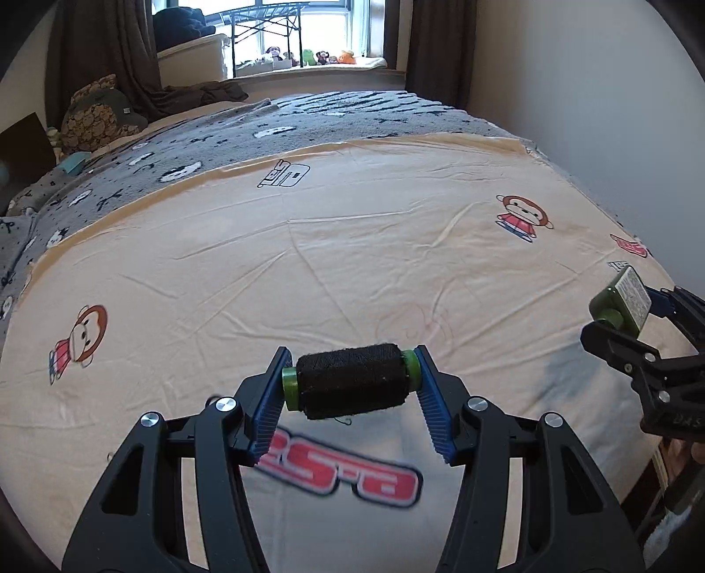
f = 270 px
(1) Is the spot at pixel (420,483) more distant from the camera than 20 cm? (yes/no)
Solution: no
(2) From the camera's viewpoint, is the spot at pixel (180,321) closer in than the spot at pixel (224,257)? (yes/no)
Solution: yes
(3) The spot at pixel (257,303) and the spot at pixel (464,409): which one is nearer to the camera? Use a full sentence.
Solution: In the comparison between the spot at pixel (257,303) and the spot at pixel (464,409), the closer to the camera is the spot at pixel (464,409).
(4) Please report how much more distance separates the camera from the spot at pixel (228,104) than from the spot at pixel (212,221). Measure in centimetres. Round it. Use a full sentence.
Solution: In this image, the spot at pixel (228,104) is behind the spot at pixel (212,221) by roughly 72 cm.
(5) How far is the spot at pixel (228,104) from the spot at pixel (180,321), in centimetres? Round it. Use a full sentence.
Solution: The vector from the spot at pixel (228,104) to the spot at pixel (180,321) has a length of 131 cm.
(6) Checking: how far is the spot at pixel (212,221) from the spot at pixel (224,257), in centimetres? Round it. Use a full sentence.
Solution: Taking depth into account, the spot at pixel (212,221) and the spot at pixel (224,257) are 8 cm apart.
